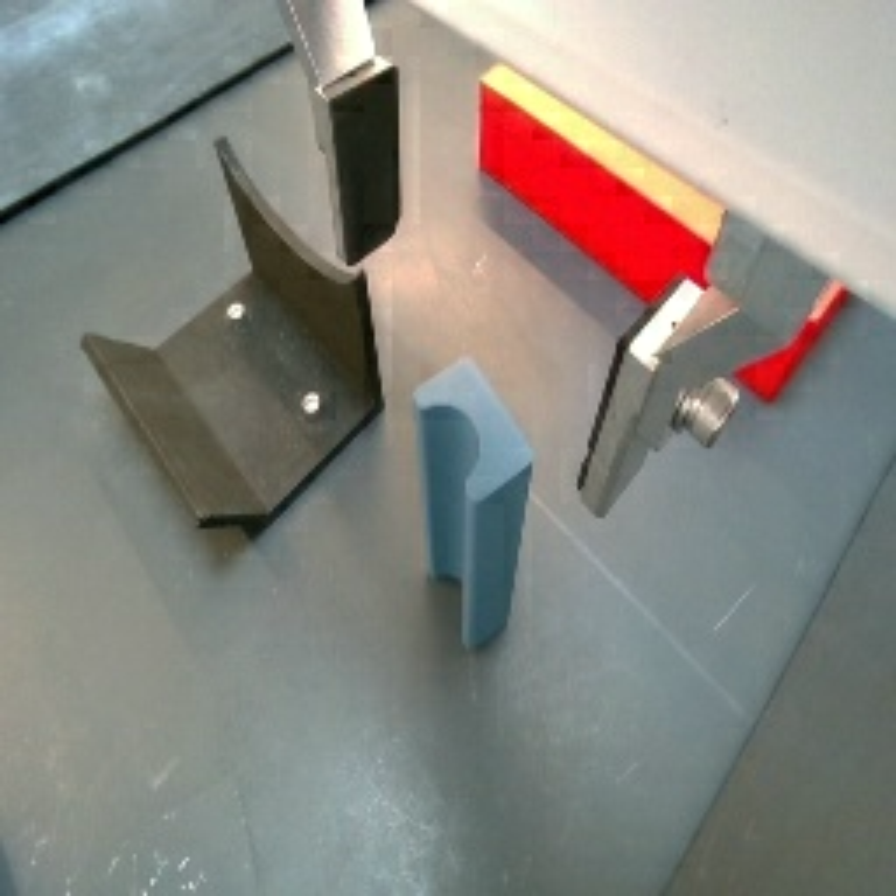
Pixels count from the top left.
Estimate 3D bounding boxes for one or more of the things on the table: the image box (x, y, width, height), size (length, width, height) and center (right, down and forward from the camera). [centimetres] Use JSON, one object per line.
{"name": "blue plastic block", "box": [413, 360, 119, 288], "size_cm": [4.0, 2.4, 10.0], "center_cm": [0.9, 2.5, 21.5]}
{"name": "black metal bracket", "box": [84, 140, 298, 388], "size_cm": [11.8, 10.4, 6.3], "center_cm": [-11.2, -3.5, 28.2]}

